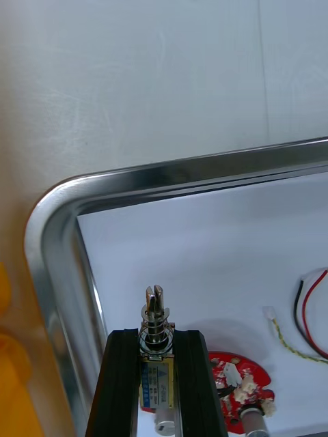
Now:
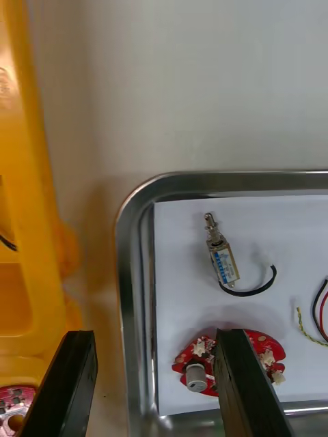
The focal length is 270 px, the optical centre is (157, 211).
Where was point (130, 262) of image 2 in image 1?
[49, 286]
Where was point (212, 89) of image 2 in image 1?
[122, 85]
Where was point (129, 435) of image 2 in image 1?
out of view
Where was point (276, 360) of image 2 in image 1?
[260, 386]
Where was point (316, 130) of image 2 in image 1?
[247, 112]
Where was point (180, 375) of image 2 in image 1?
[153, 416]
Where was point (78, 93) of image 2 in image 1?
out of view
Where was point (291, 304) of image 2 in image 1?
[266, 316]
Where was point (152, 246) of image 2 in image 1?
[87, 266]
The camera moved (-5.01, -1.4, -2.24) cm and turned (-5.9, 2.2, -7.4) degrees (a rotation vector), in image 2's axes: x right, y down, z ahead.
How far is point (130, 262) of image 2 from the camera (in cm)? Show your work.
In image 1: (49, 286)
Lens distortion: small
Corrected for the turn = (49, 286) rotated by (5.9, -2.2, 7.4) degrees = (32, 243)
Disparity in x = 32 - 130 = -98 px
Pixels from centre = 32 - 157 = -125 px
Depth = (focal length × move right - pixels from centre × move ahead) / disparity = (270 × (-5.01) - (-125) × (-2.24)) / (-98) = (-1352.7 - 280) / (-98) = -1632.7 / (-98) = 16.7 cm
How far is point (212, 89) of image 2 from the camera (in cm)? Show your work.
In image 1: (122, 85)
Lens distortion: small
Corrected for the turn = (122, 85) rotated by (5.9, -2.2, 7.4) degrees = (129, 44)
Disparity in x = 129 - 212 = -83 px
Pixels from centre = 129 - 157 = -28 px
Depth = (focal length × move right - pixels from centre × move ahead) / disparity = (270 × (-5.01) - (-28) × (-2.24)) / (-83) = (-1352.7 - 62.72) / (-83) = -1415.42 / (-83) = 17.1 cm
